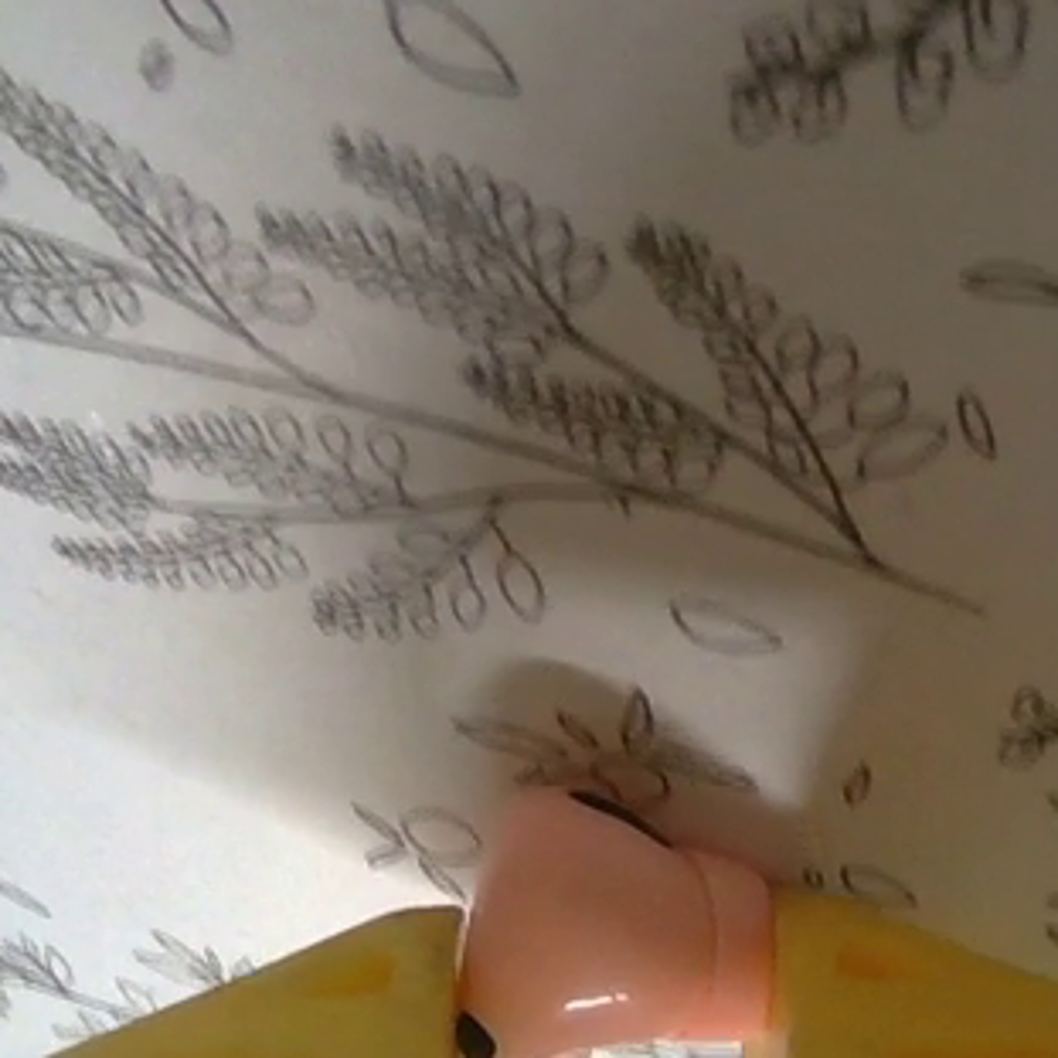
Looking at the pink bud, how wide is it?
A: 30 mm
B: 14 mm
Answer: B: 14 mm
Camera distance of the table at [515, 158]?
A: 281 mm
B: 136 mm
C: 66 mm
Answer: C: 66 mm
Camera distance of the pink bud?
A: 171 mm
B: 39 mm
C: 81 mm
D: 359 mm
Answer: C: 81 mm
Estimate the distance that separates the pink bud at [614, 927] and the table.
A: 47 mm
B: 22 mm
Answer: A: 47 mm
